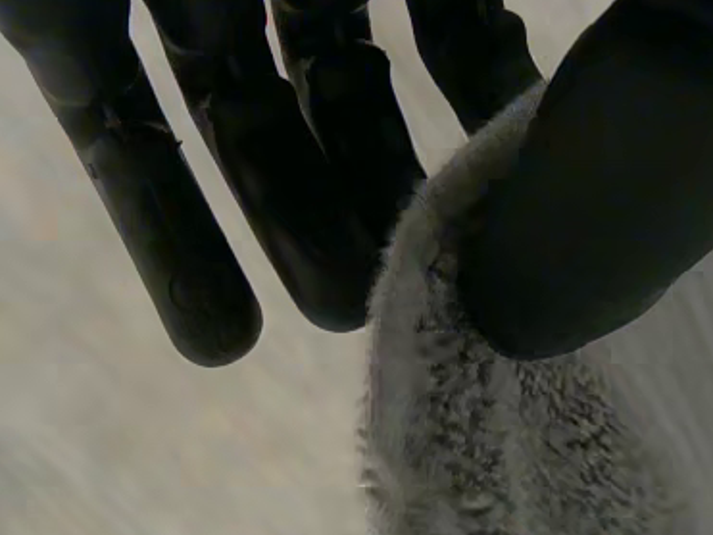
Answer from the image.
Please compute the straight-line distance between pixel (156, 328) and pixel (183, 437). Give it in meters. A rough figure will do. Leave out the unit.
0.10
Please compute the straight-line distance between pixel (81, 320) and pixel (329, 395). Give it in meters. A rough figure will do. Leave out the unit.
0.22
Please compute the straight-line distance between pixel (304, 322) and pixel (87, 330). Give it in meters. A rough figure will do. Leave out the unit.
0.19
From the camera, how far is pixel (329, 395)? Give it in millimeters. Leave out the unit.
695
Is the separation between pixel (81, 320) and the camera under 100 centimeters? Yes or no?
yes
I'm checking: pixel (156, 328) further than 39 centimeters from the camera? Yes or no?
yes
